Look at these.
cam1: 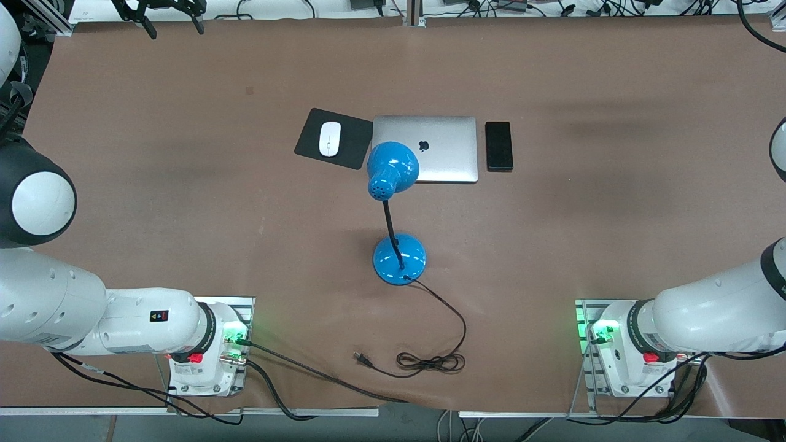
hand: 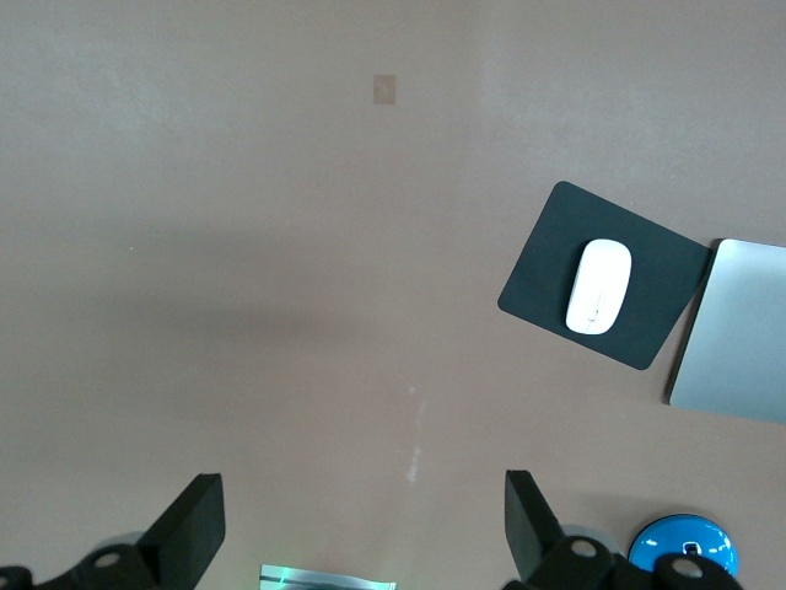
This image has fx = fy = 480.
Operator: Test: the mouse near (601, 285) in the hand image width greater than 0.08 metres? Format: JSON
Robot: {"result": false}
